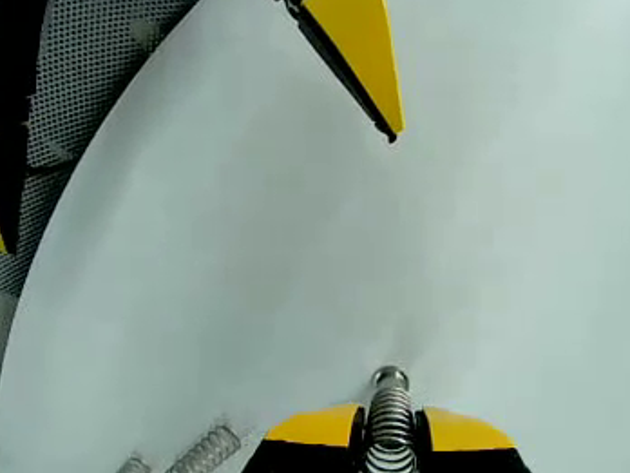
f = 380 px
**Question:** What's the camera's distance to pixel (359, 269) in mm?
**Answer:** It's roughly 171 mm from the lens.

**Question:** Calculate the distance from pixel (589, 350) to the spring at (391, 423). Report lengths in mm.
**Answer:** Roughly 123 mm in a straight line.

**Question:** How far would I have to move to get from pixel (160, 142) to pixel (160, 319) in a straight line in mm?
**Answer:** It comes to 92 mm.

**Question:** the depth at the spring at (391, 423) in mm?
**Answer:** Its depth is about 99 mm.

**Question:** Tell me which of pixel (572, 272) and pixel (160, 142) is more distant from the lens.
**Answer:** Pixel (160, 142), by depth.

**Question:** Depth of pixel (160, 319) from the viewer in mm?
**Answer:** Estimated at 185 mm.

**Question:** Is the camera more than 100 mm away from pixel (458, 229)? Return a boolean.
**Answer:** True

**Question:** is pixel (589, 350) nearer to camera compared to pixel (410, 437)
Return a boolean.
**Answer:** False

